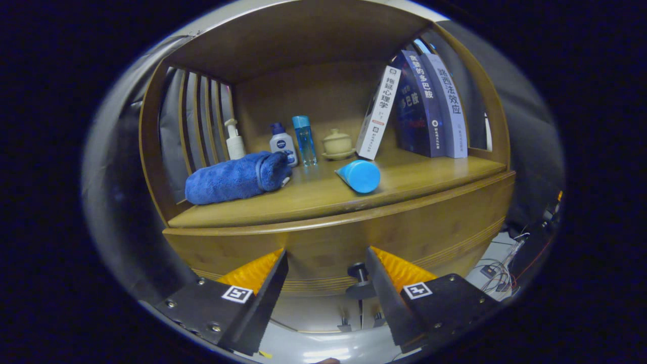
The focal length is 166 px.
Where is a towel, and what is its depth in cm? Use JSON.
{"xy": [235, 177], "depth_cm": 19.7}
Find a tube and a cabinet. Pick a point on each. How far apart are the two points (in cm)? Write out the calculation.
Tube: pixel (359, 175), depth: about 15.1 cm
Cabinet: pixel (324, 237), depth: about 13.6 cm
Gap across the image: about 6.9 cm
Depth gap = 15.1 - 13.6 = 1.5 cm
Total distance = sqrt(gap across the image^2 + depth gap^2) = sqrt(6.9^2 + 1.5^2) = 7.1 cm
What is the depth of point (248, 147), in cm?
46.2
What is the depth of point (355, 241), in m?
0.138
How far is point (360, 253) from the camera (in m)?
0.142
